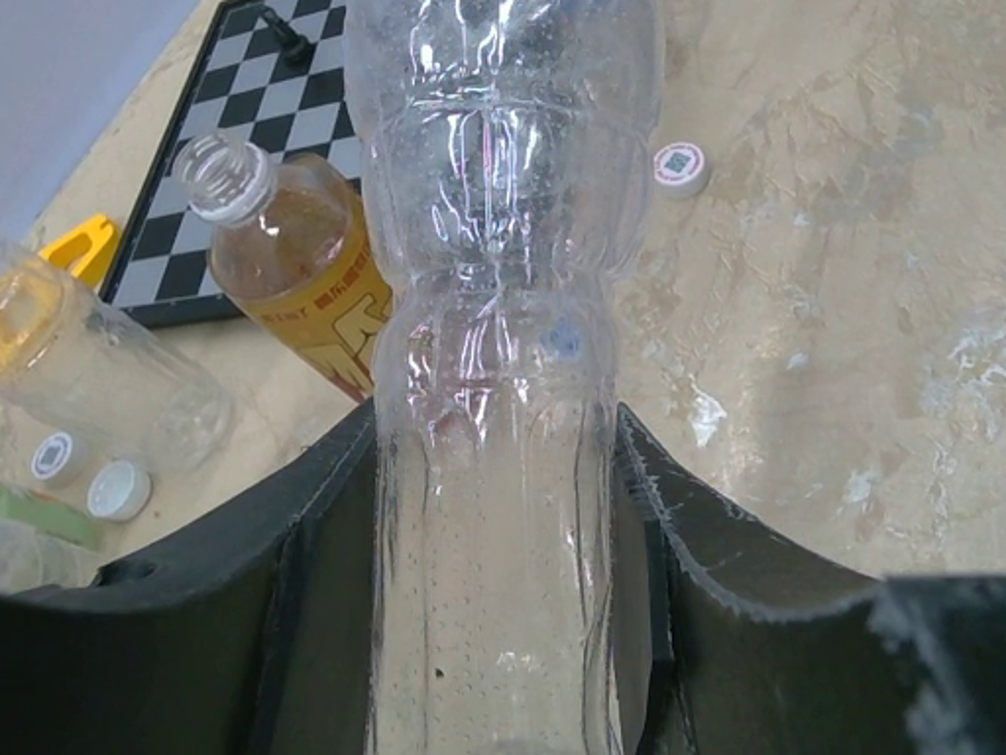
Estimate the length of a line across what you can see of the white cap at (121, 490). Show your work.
Actual size ≈ 3.4 cm
Endpoints: (89, 490), (150, 490)
Size in the image = 150 - 89 = 61 px
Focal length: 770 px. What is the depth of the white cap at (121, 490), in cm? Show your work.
Depth = focal length * actual size / size in the image = 770 * 3.4 / 61 = 42.9 cm
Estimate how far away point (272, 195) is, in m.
0.264
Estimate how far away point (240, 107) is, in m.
0.553
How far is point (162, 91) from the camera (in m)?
0.648
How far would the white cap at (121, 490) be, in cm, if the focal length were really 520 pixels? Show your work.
Depth = focal length * actual size / size in the image = 520 * 3.4 / 61 = 29.0 cm
